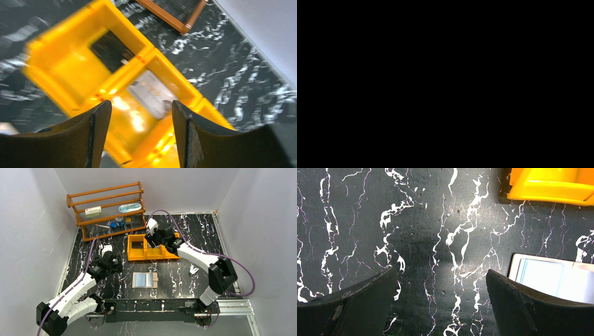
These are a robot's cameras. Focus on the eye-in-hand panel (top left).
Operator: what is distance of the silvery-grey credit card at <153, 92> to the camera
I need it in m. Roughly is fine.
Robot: about 0.31m
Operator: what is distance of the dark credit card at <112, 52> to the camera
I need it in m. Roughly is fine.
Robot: about 0.31m
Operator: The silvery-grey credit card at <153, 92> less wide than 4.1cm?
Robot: no
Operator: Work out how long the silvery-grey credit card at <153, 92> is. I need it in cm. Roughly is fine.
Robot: about 9cm
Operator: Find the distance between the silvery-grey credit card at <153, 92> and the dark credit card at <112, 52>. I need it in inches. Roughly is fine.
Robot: about 5in
